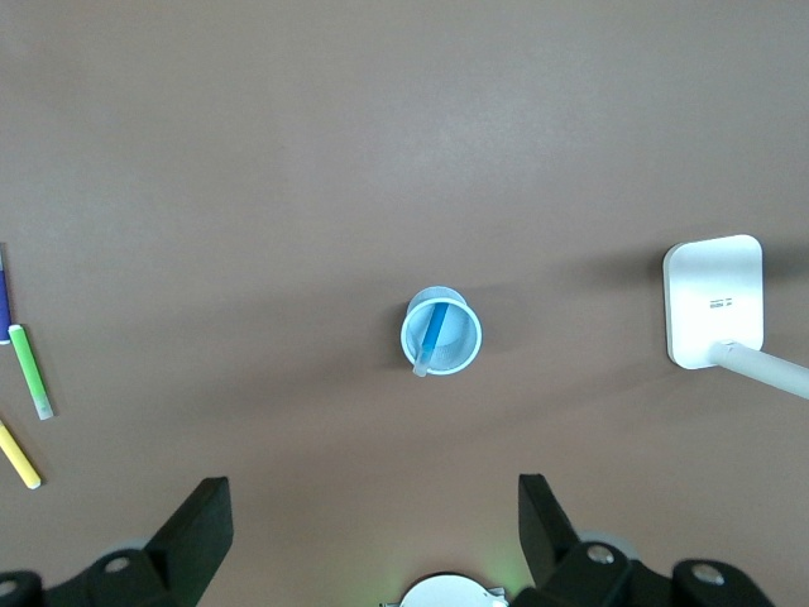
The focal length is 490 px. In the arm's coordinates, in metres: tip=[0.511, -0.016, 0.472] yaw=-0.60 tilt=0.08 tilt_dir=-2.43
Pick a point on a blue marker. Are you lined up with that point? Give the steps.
Blue marker: at (439, 310)
Going straight down, the gripper lands at: (402, 279)
Error right in the picture ≈ 0.044 m
Error up in the picture ≈ -0.031 m
Picture right, in the arm's axes = (cos(yaw), sin(yaw)) = (cos(-0.60), sin(-0.60)) = (0.825, -0.565)
Picture up, in the arm's axes = (-sin(yaw), cos(yaw)) = (0.565, 0.825)
Move = error right * picture right + error up * picture up = 0.044 * (0.825, -0.565) + (-0.031) * (0.565, 0.825) = (0.019, -0.050) m
Target = tip + move = (0.511, -0.016) + (0.019, -0.050) = (0.530, -0.066) m
Distance to move = sqrt(0.019^2 + (-0.050)^2) = 0.053 m
Lined up (within 0.02 m)? 0.053 >= 0.02, so no
